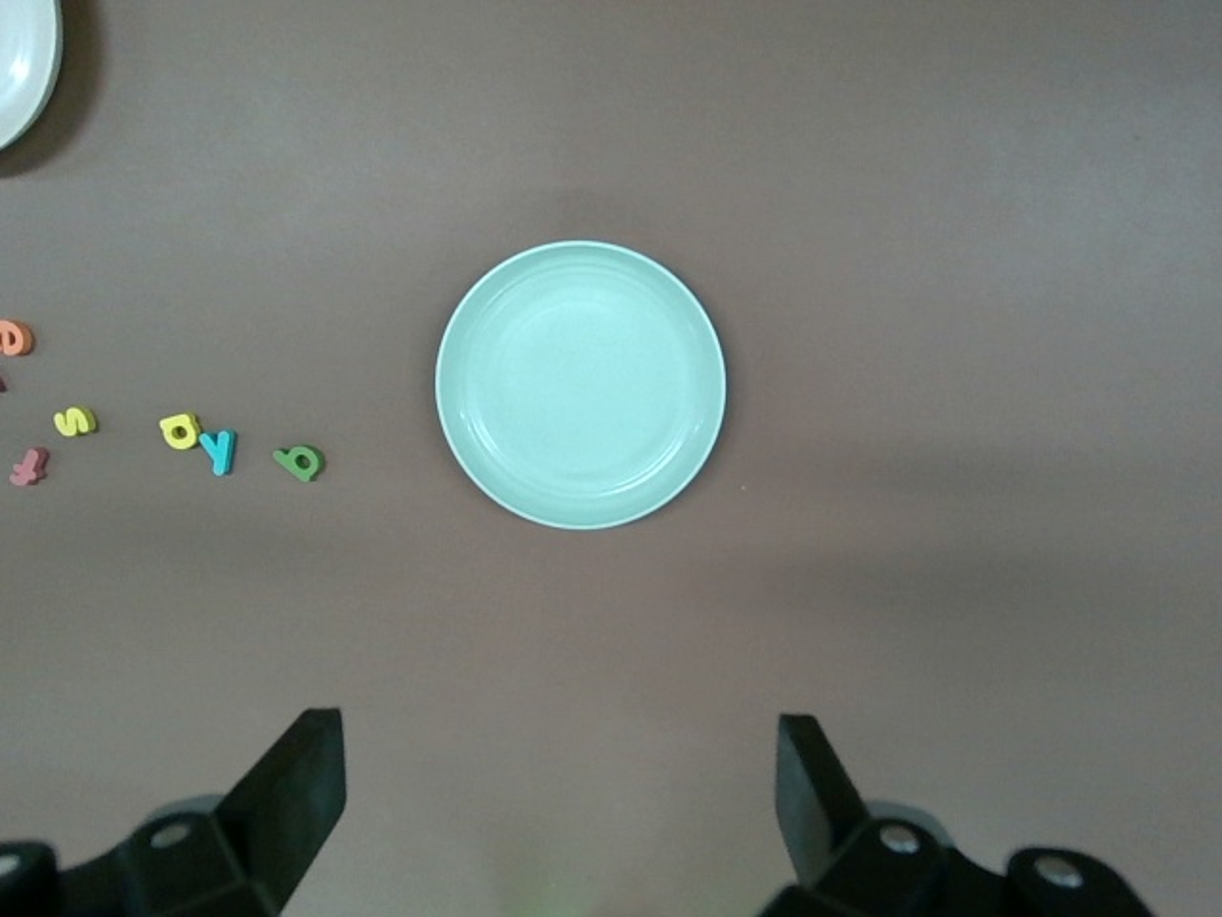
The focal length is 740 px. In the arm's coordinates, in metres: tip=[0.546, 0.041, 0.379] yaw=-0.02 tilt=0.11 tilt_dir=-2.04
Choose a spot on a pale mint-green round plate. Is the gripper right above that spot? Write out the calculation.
Pale mint-green round plate: at (579, 362)
Spot straight below the gripper: (619, 434)
Gap right in the picture ≈ -0.027 m
Gap up in the picture ≈ 0.052 m
Picture right, in the arm's axes = (cos(yaw), sin(yaw)) = (cos(-0.02), sin(-0.02)) = (1.000, -0.020)
Picture up, in the arm's axes = (-sin(yaw), cos(yaw)) = (0.020, 1.000)
Move = gap right × picture right + gap up × picture up = -0.027 × (1.000, -0.020) + 0.052 × (0.020, 1.000) = (-0.026, 0.053) m
Goal = tip + move = (0.546, 0.041) + (-0.026, 0.053) = (0.520, 0.094) m
Length of the move = √((-0.026)² + 0.053²) = 0.059 m
Lined up (within 0.02 m)? 0.059 ≥ 0.02, so no
